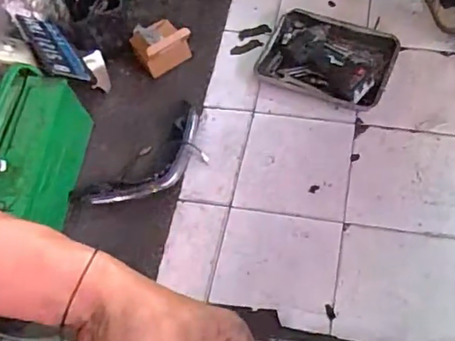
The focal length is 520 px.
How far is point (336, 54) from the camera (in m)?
1.549
